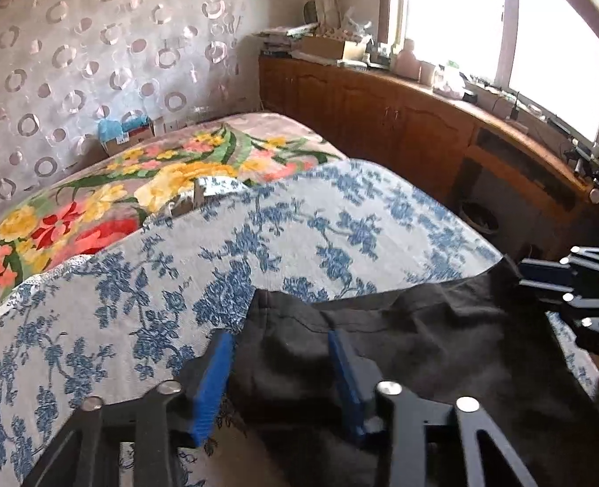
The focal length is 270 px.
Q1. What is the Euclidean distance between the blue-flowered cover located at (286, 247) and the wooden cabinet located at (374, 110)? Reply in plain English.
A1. A straight line from the blue-flowered cover located at (286, 247) to the wooden cabinet located at (374, 110) would be 1271 mm long.

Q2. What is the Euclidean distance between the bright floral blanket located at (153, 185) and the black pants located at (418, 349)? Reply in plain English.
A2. A straight line from the bright floral blanket located at (153, 185) to the black pants located at (418, 349) would be 797 mm long.

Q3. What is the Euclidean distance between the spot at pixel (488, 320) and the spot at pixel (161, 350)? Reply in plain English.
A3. A straight line from the spot at pixel (488, 320) to the spot at pixel (161, 350) would be 208 mm long.

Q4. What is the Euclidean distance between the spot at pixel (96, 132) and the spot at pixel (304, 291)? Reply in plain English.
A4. A straight line from the spot at pixel (96, 132) to the spot at pixel (304, 291) would be 1751 mm long.

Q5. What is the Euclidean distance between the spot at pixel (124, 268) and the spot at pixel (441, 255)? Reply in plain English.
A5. A straight line from the spot at pixel (124, 268) to the spot at pixel (441, 255) would be 249 mm long.

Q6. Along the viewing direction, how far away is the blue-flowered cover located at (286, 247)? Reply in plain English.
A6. The z-distance from the camera to the blue-flowered cover located at (286, 247) is 197 mm.

